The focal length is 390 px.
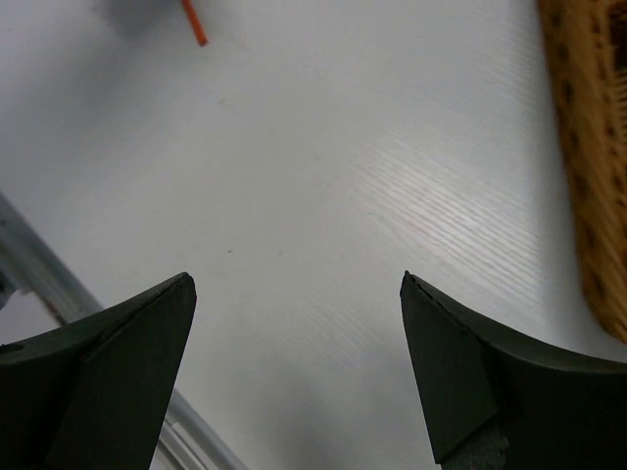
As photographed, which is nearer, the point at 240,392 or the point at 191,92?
the point at 240,392

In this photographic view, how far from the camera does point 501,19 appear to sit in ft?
0.901

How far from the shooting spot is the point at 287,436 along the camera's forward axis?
0.266m

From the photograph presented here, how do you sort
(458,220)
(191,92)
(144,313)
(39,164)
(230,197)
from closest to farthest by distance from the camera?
(144,313), (458,220), (230,197), (191,92), (39,164)

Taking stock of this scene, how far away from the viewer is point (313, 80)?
1.011 feet

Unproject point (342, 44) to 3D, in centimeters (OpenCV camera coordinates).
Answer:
(2.3, -15.8, 30.7)

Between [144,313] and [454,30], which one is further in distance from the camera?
[454,30]

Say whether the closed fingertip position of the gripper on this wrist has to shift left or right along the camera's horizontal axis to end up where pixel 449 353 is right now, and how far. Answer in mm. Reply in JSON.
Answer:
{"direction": "right", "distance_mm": 41}

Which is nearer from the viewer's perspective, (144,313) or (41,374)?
(41,374)

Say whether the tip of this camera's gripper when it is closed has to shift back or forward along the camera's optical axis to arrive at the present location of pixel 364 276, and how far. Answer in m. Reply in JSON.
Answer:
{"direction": "forward", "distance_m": 0.121}

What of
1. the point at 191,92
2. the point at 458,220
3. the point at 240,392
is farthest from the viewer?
the point at 191,92

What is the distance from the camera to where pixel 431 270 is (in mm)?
258

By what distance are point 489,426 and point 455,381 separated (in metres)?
0.019

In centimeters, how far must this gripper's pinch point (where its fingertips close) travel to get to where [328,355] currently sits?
13.5

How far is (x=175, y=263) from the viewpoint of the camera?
1.034 feet

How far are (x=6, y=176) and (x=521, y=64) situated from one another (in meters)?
0.482

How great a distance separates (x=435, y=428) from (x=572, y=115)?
19.8cm

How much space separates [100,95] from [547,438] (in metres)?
0.433

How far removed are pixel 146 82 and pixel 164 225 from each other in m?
0.143

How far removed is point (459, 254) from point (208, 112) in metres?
0.237

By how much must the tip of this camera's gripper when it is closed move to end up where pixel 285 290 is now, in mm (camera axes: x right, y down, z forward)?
(-15, 20, 135)

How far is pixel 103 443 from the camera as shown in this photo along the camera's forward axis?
0.282 feet

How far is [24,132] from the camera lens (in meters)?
0.393

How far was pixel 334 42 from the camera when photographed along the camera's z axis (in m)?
0.309

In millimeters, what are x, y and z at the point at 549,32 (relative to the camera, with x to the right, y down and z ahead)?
(156, -138, 251)

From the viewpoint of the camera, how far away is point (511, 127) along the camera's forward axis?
260 millimetres

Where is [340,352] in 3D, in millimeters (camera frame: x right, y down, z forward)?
(18, 77, 266)
